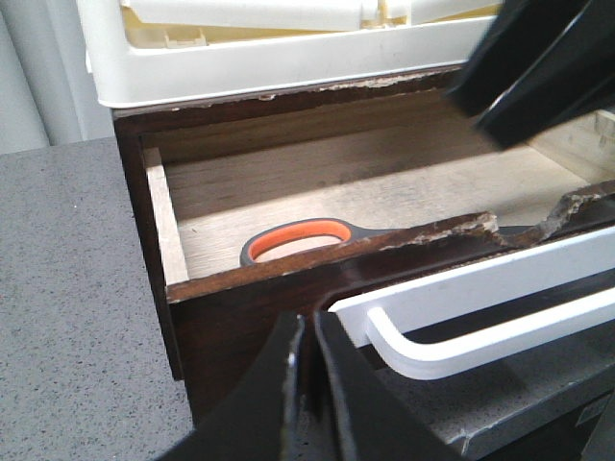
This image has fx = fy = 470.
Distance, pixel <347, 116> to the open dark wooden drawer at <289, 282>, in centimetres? I get 27.2 cm.
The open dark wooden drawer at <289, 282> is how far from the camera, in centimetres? The camera is 17.7 cm from the open dark wooden drawer at <289, 282>.
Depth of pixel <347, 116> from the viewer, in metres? About 0.422 m.
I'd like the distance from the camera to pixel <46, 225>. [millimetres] Roughly 546 mm from the viewpoint.
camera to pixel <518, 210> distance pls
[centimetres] Roughly 33.3 cm from the viewpoint.
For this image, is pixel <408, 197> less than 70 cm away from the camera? Yes.
